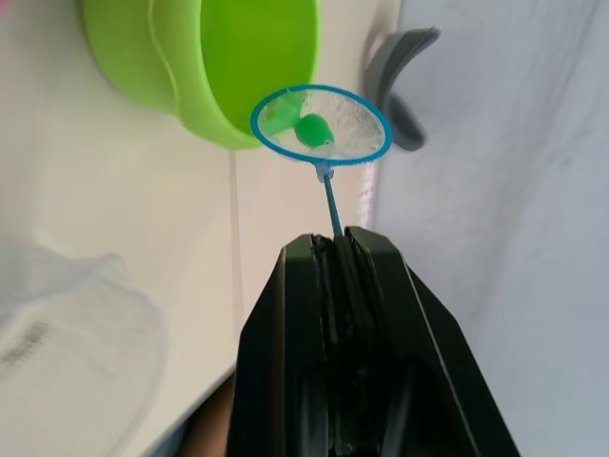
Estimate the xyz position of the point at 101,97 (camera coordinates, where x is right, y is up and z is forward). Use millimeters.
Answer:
(-102, 65, 185)

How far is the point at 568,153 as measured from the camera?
53.4 centimetres

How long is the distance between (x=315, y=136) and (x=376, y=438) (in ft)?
0.480

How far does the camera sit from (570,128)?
52.1 centimetres

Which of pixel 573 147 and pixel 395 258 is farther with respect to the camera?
pixel 573 147

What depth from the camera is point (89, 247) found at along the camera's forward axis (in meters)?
0.205

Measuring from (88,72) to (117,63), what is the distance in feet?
0.060

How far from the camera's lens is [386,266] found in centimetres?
7.0

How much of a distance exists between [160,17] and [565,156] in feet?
1.941

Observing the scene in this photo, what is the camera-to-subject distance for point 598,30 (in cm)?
47.1

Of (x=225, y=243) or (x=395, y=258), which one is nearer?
(x=395, y=258)

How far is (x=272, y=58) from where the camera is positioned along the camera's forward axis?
217 mm

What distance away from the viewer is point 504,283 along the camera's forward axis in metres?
0.657

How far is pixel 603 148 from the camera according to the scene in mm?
510

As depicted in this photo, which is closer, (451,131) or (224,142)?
(224,142)

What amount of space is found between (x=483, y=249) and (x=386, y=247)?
654 mm

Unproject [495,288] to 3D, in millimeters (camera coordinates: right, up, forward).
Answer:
(347, -112, 670)

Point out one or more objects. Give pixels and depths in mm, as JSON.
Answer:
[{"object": "green toy fish", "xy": [312, 129], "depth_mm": 187}]
